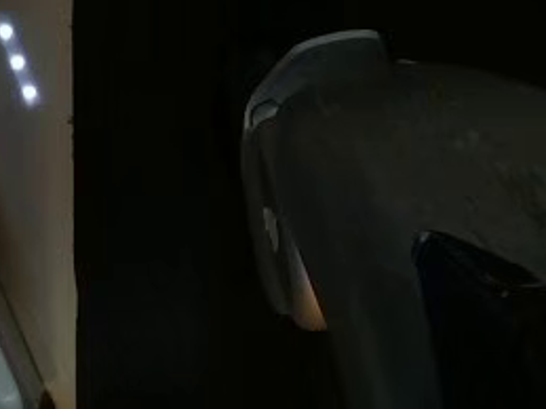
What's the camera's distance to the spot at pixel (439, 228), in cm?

14.2 cm

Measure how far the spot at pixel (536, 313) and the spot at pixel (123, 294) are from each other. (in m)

0.544 m

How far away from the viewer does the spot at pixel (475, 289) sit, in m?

0.097 m

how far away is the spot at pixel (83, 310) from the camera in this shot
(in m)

0.610 m

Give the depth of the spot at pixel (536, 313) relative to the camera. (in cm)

9.0 cm

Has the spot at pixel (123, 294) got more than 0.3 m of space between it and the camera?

yes

